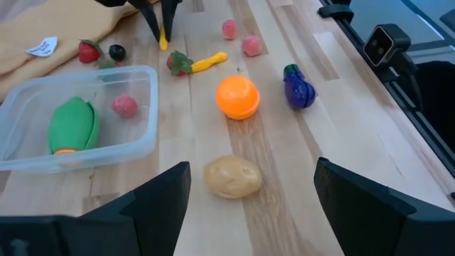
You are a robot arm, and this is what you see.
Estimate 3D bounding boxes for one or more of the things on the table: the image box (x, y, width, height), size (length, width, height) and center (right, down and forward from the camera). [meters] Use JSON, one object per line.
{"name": "orange toy fruit", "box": [216, 75, 44, 45], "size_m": [0.049, 0.044, 0.045], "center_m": [0.012, -0.030, 0.289]}
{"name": "purple toy eggplant", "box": [283, 64, 33, 45], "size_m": [0.067, 0.030, 0.034], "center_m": [0.088, -0.051, 0.307]}

